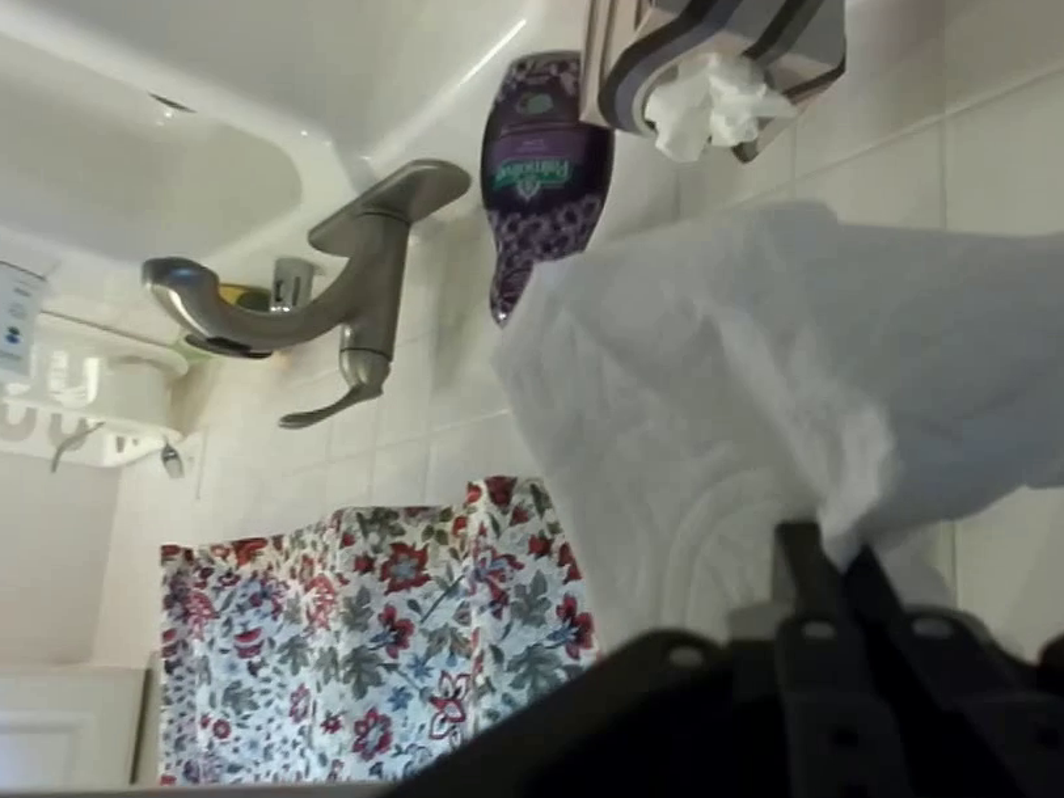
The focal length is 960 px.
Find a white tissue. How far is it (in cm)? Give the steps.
Pixel: (709, 106)
Opposite edges: (656, 126), (765, 81)
Apparent size = √((765 - 656)² + (126 - 81)²) = 118 px
Actual size ≈ 6.8 cm
Depth = focal length · actual size / apparent size = 960 · 6.8 / 118 = 55.3 cm
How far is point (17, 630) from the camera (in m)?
1.659
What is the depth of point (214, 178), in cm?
118.5
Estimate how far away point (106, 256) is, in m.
1.192
